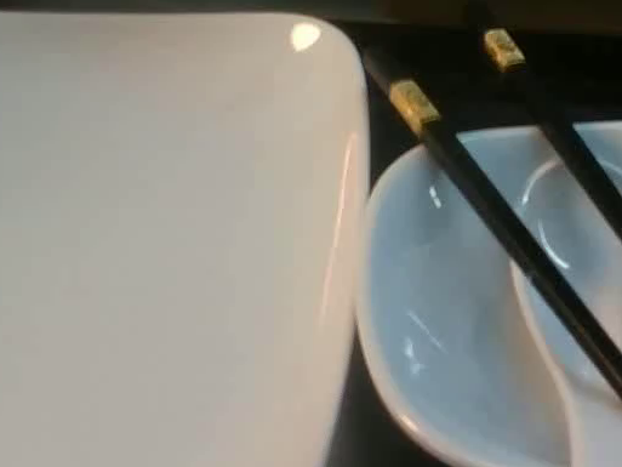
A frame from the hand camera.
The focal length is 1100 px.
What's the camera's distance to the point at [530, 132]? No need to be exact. 32 cm.
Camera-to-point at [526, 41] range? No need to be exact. 39 cm.
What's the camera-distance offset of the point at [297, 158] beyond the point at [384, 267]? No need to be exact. 6 cm.
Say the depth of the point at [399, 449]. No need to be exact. 28 cm.
